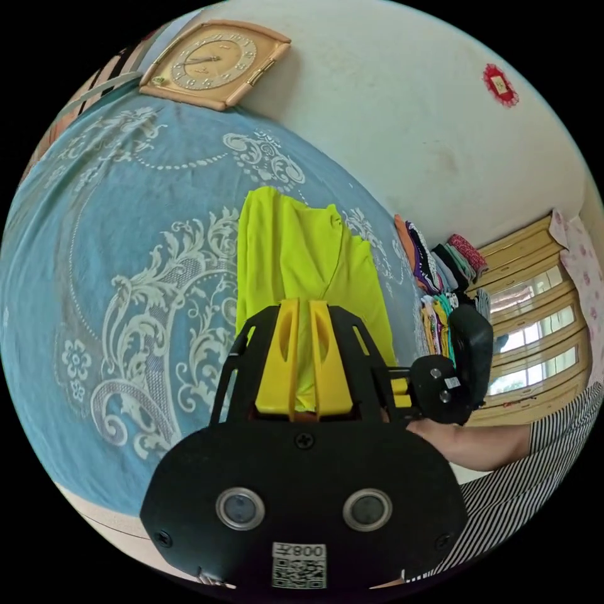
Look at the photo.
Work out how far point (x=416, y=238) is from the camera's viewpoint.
approx. 35.9 in
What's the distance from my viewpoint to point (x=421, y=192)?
approx. 32.4 in
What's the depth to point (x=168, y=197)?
approx. 7.6 in
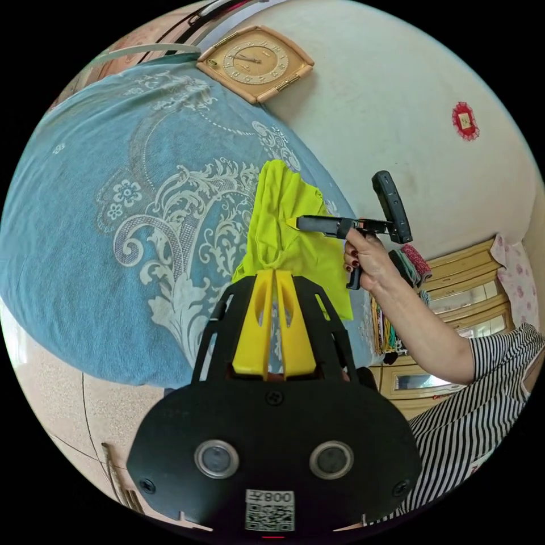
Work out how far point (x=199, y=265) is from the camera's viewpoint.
approx. 7.9 in
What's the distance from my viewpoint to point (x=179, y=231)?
approx. 7.4 in
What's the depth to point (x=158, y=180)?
approx. 6.7 in
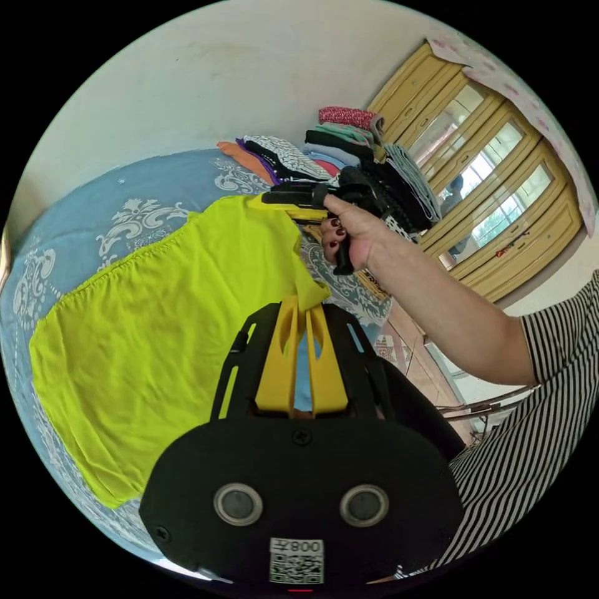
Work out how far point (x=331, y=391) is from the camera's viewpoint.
approx. 2.6 in
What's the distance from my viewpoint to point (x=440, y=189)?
approx. 35.5 in
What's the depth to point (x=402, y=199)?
approx. 25.7 in
